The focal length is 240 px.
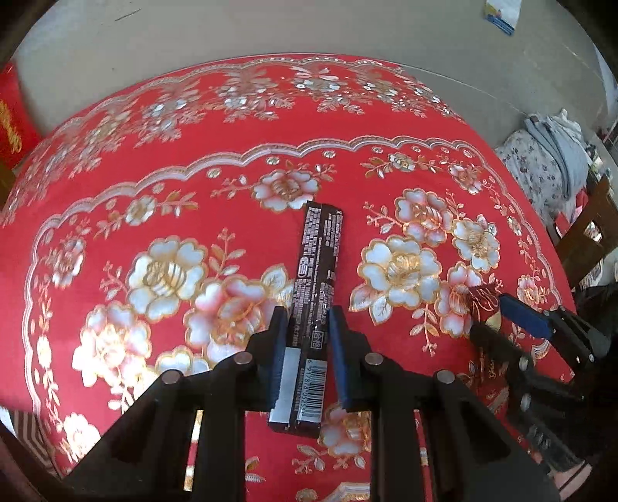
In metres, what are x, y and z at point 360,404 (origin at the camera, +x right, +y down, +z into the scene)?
(0.018, 0.048, 0.064)

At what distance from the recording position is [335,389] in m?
0.117

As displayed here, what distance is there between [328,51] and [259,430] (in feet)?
1.876

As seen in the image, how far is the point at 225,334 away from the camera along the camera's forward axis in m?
0.124

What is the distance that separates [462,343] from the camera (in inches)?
5.27

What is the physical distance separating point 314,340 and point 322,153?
0.156 meters

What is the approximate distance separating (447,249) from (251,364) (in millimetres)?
167

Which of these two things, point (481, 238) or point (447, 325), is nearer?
point (447, 325)

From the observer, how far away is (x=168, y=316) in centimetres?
12.3

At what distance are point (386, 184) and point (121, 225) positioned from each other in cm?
22.2

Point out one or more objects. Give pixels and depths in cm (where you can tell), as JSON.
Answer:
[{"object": "red pack", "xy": [483, 301], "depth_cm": 14.2}, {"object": "wooden chair", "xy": [587, 239]}, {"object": "long dark brown snack pack", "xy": [315, 309], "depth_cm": 12.6}]

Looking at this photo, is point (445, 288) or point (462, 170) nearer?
point (445, 288)

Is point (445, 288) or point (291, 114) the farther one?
point (291, 114)

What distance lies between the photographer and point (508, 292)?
156 mm

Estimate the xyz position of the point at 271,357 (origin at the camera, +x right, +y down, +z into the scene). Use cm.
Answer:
(-1.3, 3.8, 8.2)

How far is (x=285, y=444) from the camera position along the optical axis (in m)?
0.100

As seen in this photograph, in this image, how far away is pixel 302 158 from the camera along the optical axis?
0.628 feet

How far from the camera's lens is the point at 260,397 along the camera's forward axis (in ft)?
0.218
